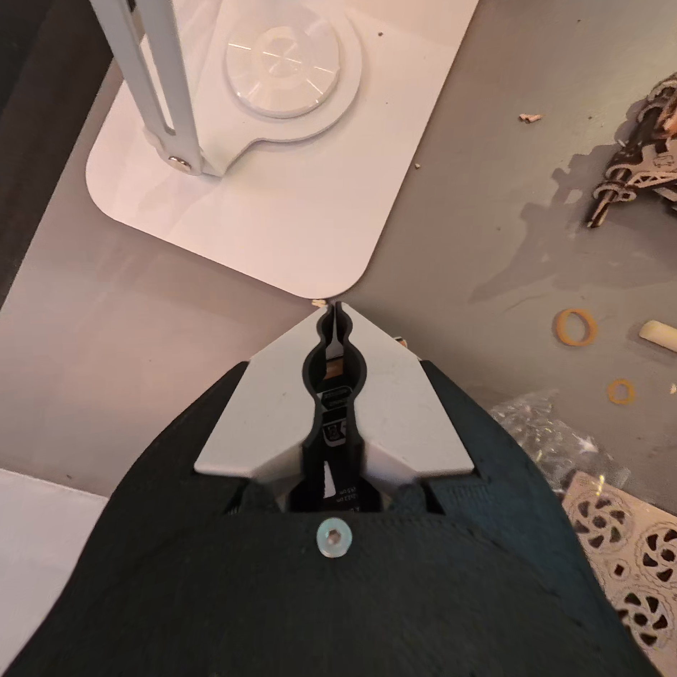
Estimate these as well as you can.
- Guess how far the fretwork sheet seen at x=633, y=574 is from the lens. A rough figure will do.
- approximately 15 cm
- Depth estimate for the plastic bag seen at x=543, y=432, please. A rough figure will do.
- approximately 15 cm
- What's the distance to the spot at x=294, y=109 from the camera position? A rough figure will do.
- approximately 15 cm
- Depth of the spot at x=92, y=239 from the viewer? A rough figure will do.
- approximately 16 cm
- Which is nearer to us in this shot, the spot at x=518, y=464 or the spot at x=659, y=518?
- the spot at x=518, y=464
